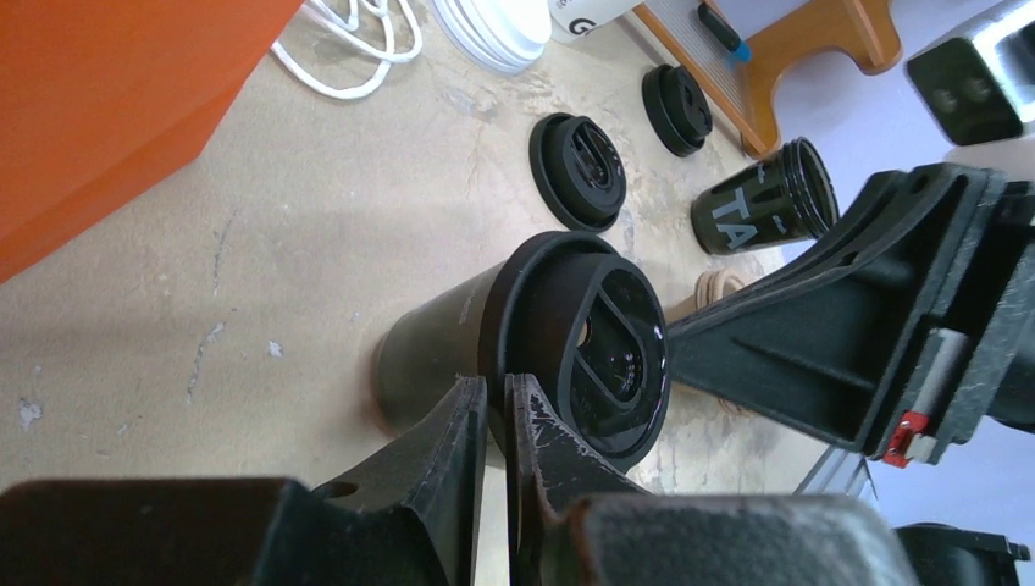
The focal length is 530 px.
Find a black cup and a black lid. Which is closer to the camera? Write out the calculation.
Black cup: at (770, 208), depth ≈ 43.2 cm
Black lid: at (573, 153), depth ≈ 34.7 cm
Compare the depths: 34.7 < 43.2
Closer: black lid
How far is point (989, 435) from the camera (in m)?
0.580
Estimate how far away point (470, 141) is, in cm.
30.8
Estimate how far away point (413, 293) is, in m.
0.254
